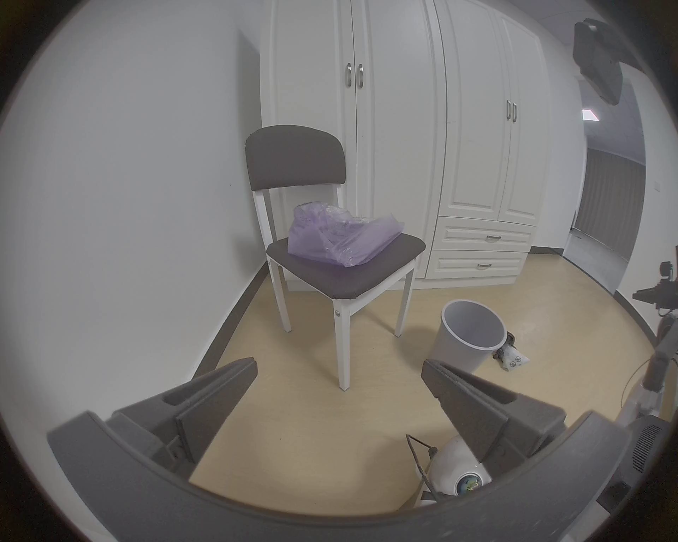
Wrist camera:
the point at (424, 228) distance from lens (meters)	0.842
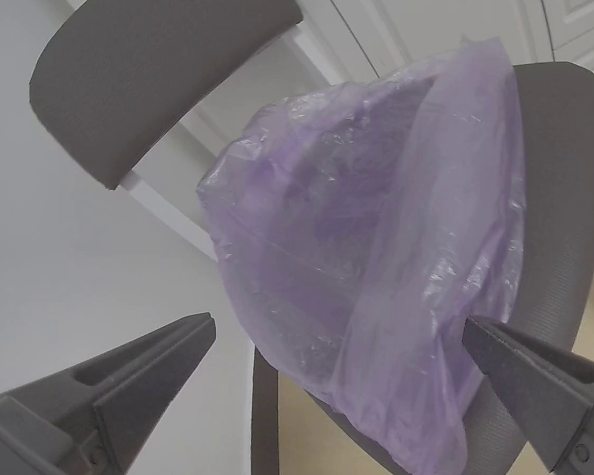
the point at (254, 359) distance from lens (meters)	0.733
